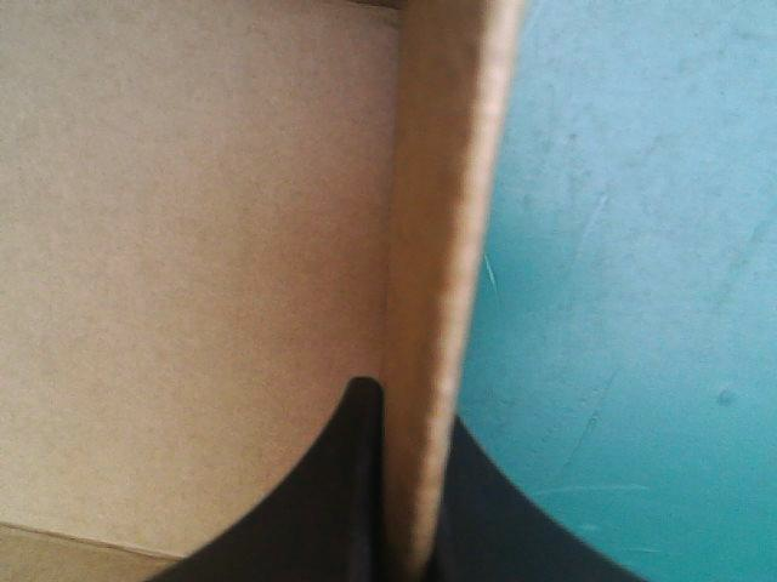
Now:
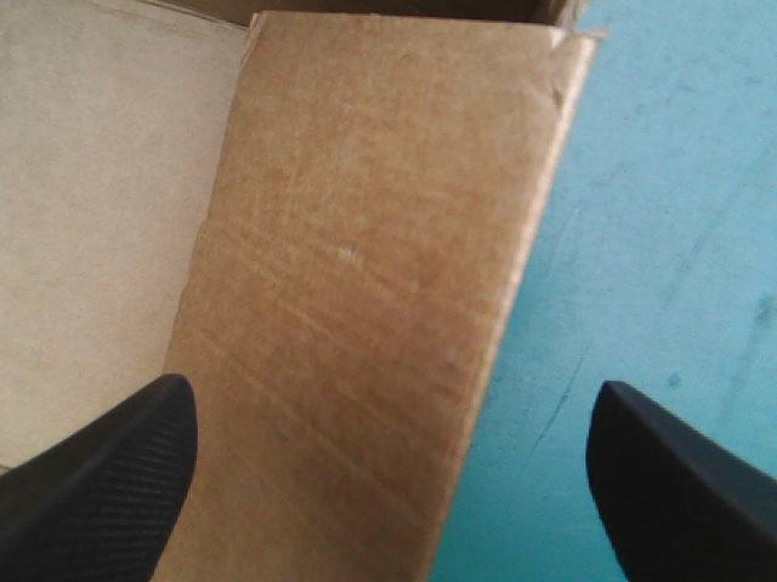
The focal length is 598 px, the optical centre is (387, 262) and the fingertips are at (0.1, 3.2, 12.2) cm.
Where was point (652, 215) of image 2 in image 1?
[699, 200]
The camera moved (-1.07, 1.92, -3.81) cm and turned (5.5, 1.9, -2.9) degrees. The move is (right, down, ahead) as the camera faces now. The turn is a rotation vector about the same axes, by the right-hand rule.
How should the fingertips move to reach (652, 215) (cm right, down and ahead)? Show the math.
Match in image 1: (699, 200)
Lens distortion: small
With the camera's turn undone = (699, 200) rotated by (-5.5, -1.9, 2.9) degrees = (674, 273)
Disparity in y = 273 - 215 = 58 px
Pixels from centre = 273 - 262 = 11 px
Depth = (focal length * move down - pixels from centre * move ahead) / disparity = (598 * 1.92 - 11 * (-3.81)) / 58 = (1148.16 - (-41.91)) / 58 = 1190.07 / 58 = 20.5 cm
Right of the camera = (x - centre x) * depth / focal length = (652 - 387) * 20.5 / 598 = 9.1 cm
Down from the camera = (y - centre y) * depth / focal length = (215 - 262) * 20.5 / 598 = -1.6 cm
Offset = (right, down, depth) - fingertips = (9.1, -1.6, 20.5) - (0.1, 3.2, 12.2) = (9.0, -4.8, 8.3) cm
Would closing now pinch that exact spot? no
